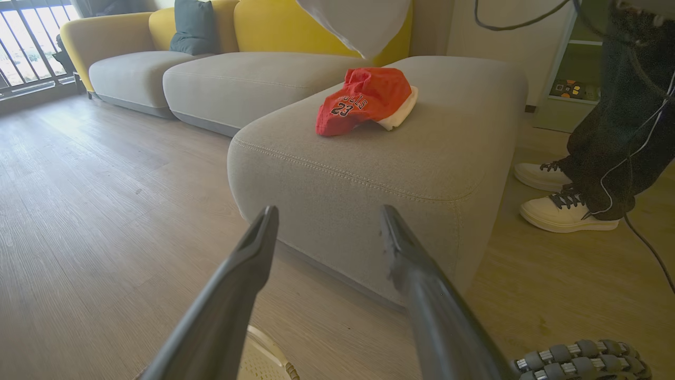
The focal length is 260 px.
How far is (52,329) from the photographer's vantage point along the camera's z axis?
0.569 metres

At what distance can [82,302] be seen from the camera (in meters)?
0.627

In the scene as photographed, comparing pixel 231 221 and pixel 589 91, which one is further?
pixel 589 91

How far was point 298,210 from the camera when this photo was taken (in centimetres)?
52.1

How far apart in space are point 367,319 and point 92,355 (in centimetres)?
59.4

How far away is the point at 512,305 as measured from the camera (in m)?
0.586

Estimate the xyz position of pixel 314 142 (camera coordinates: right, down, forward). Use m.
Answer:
(-0.040, -0.077, 0.498)

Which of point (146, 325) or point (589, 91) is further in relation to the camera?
point (589, 91)

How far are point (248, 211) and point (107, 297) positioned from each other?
424mm

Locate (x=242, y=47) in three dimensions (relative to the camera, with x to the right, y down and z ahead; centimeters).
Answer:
(-61.3, -89.7, 170.7)

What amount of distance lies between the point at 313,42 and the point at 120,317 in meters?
1.410

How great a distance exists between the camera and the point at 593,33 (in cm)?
109.8

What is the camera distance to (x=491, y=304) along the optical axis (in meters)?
0.590

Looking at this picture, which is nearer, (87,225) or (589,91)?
(87,225)

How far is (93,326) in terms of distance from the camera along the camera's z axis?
1.881 ft

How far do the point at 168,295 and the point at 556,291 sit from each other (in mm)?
955

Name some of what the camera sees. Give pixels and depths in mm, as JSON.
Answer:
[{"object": "teal throw pillow", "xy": [195, 26], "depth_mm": 1668}, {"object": "long grey-and-yellow sofa", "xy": [237, 79], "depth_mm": 1100}]

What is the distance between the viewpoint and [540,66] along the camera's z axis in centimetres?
134.5
